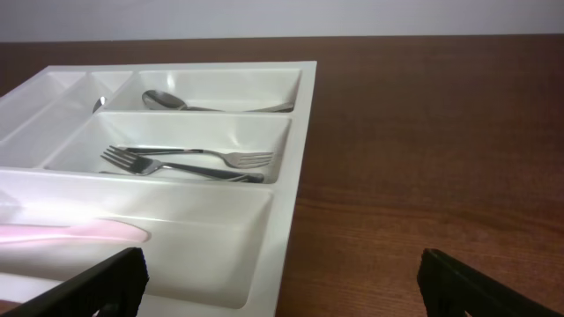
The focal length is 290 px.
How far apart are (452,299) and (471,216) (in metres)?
0.218

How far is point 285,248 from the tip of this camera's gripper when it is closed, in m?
0.100

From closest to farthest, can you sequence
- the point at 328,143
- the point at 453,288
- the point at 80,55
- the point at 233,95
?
the point at 453,288 → the point at 328,143 → the point at 233,95 → the point at 80,55

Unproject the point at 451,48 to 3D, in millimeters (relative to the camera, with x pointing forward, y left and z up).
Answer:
(490, -298, 188)

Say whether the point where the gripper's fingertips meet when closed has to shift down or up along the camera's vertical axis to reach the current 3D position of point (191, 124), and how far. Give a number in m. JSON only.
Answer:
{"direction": "up", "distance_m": 0.073}

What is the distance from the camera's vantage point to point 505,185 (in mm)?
275

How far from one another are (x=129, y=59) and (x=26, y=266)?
1.456ft

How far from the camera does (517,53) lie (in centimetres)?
46.0

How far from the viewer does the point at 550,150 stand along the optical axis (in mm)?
303

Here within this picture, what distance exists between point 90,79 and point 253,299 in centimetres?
42.9

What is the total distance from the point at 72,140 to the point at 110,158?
44mm

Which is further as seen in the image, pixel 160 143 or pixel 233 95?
pixel 233 95

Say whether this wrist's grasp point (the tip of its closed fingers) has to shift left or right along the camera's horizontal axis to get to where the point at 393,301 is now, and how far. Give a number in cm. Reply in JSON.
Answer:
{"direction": "right", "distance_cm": 8.4}

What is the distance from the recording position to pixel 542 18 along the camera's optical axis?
19.11 inches

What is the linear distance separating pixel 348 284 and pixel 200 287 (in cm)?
11.7

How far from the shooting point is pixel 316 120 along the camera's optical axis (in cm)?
37.6

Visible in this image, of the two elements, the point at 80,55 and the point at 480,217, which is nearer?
the point at 480,217

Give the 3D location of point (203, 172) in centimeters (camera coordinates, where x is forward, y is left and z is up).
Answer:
(31.9, 8.5, -1.6)

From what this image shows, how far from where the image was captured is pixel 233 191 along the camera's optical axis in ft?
0.790

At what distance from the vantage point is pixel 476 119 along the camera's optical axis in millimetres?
349

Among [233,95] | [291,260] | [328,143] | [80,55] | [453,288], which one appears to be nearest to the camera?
[453,288]

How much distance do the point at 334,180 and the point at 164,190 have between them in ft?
0.545

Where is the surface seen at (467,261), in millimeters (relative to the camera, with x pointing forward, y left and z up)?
(226, -150, -83)

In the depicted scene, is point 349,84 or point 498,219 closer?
point 498,219

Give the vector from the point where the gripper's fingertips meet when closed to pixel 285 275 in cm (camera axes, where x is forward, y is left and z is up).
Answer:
(13.8, -0.6, -6.1)

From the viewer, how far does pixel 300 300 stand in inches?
8.52

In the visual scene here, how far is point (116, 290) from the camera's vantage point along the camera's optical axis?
0.079 metres
